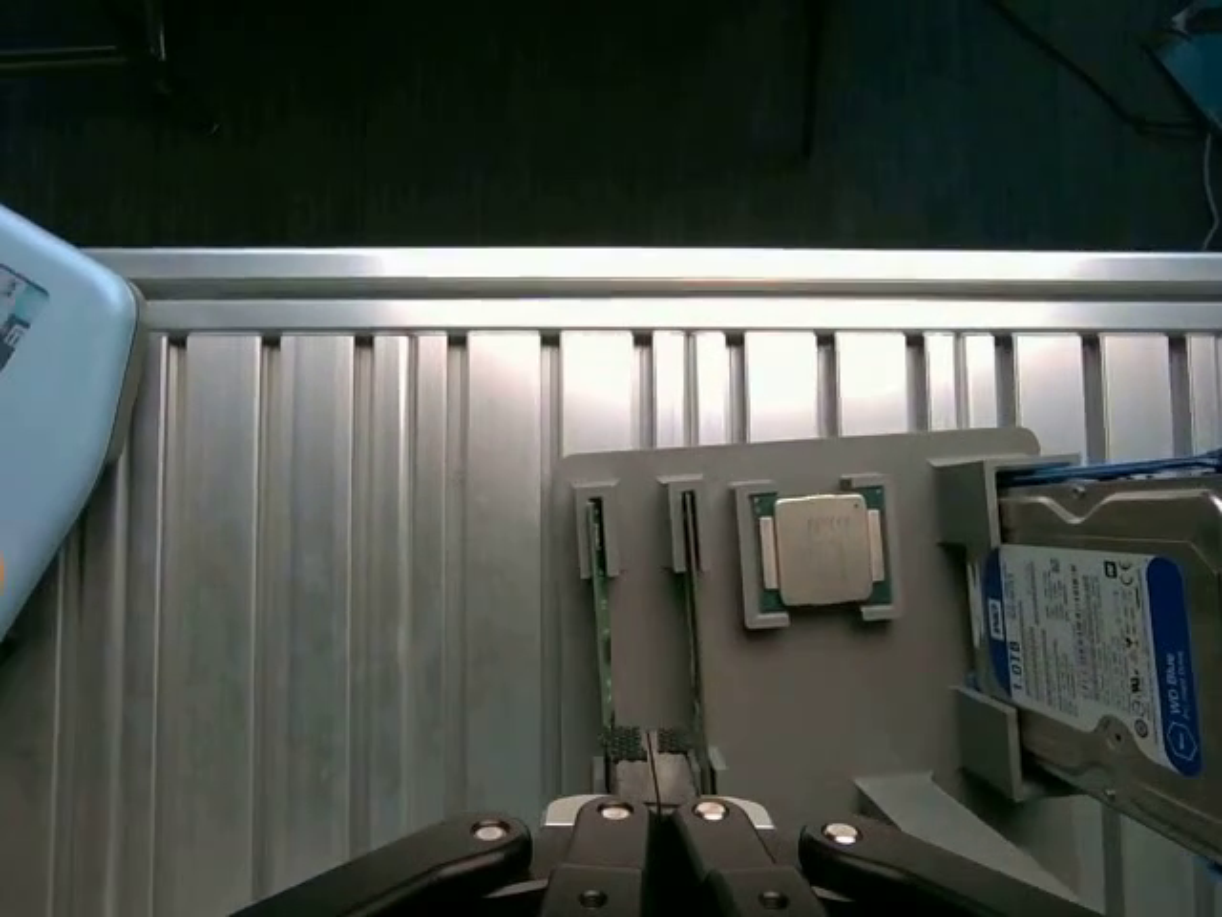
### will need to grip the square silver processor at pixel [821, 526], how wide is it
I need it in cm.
about 3.7 cm

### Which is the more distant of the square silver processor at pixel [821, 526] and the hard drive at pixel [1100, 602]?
the square silver processor

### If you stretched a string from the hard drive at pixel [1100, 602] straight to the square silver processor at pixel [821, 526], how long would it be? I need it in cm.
about 9.9 cm

